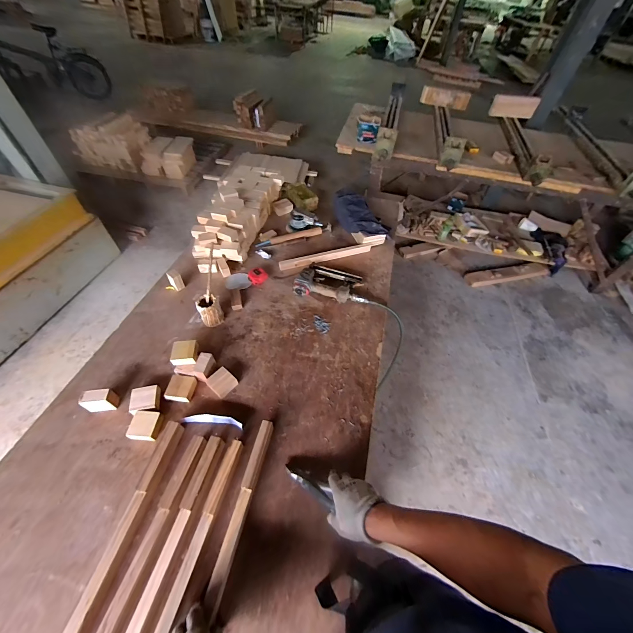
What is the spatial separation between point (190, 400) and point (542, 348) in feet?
6.516

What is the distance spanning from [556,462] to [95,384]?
6.368 feet

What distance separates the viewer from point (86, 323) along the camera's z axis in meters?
1.894

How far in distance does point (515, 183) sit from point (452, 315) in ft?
2.747

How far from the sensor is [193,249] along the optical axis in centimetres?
105.8

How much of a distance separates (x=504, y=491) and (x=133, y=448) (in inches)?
60.28

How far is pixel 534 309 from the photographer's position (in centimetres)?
188.6

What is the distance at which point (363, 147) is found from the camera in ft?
5.505

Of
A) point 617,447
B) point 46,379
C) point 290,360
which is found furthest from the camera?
point 46,379

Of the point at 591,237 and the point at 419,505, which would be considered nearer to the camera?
the point at 419,505

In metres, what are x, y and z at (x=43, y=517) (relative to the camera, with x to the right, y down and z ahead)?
(-0.582, 0.429, 0.587)

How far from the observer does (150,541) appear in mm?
545

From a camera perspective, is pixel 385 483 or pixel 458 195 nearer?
pixel 385 483

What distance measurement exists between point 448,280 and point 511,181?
2.389 feet

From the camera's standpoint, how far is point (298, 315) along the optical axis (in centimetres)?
94.0

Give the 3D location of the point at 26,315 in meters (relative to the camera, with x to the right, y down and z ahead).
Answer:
(-1.820, -0.006, 1.733)

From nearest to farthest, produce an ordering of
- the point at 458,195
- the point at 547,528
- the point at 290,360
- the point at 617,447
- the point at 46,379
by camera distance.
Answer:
the point at 290,360, the point at 547,528, the point at 617,447, the point at 46,379, the point at 458,195

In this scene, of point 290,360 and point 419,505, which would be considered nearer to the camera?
point 290,360

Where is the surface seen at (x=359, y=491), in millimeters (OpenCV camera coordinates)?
(86, 347, 547)

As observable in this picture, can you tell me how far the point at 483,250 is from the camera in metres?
2.083

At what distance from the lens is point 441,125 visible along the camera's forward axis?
5.966ft

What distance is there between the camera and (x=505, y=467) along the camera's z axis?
1340 millimetres

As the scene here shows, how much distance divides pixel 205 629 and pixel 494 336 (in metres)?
1.900
